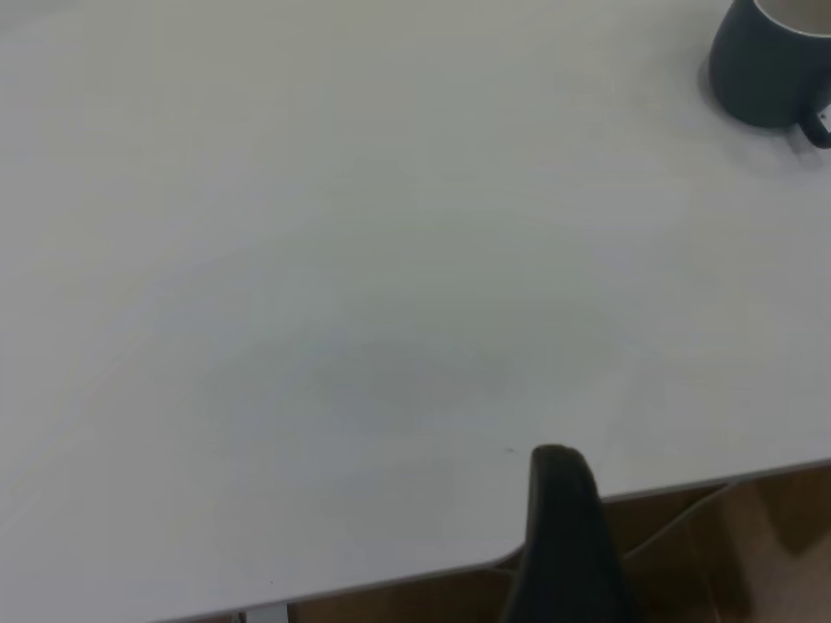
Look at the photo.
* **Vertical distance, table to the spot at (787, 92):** 0.04 m.
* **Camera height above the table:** 0.46 m.
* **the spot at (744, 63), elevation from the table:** 0.04 m.
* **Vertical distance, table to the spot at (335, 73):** 0.00 m.
